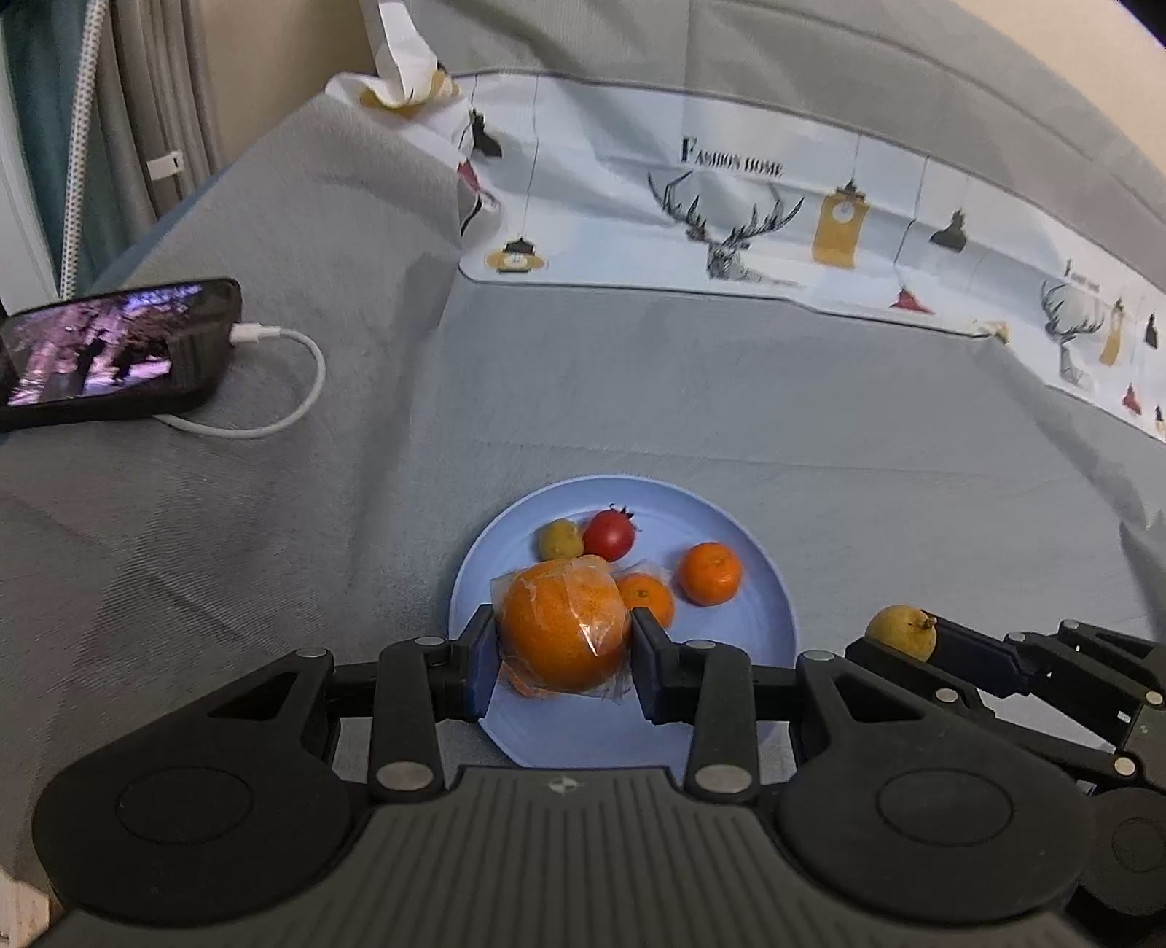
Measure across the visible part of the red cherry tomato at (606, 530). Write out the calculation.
True size: about 2.9 cm
Opposite edges: (588, 524), (633, 540)
Size in the image = sqrt((633 - 588)^2 + (540 - 524)^2) = 48 px
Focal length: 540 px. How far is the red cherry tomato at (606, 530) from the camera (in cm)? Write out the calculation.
Distance = focal length * true size / size in the image = 540 * 2.9 / 48 = 32.6 cm
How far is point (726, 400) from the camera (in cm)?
44.0
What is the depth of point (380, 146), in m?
0.312
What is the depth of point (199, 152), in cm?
59.3
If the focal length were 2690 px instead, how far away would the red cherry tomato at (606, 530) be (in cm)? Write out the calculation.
Distance = focal length * true size / size in the image = 2690 * 2.9 / 48 = 162.5 cm
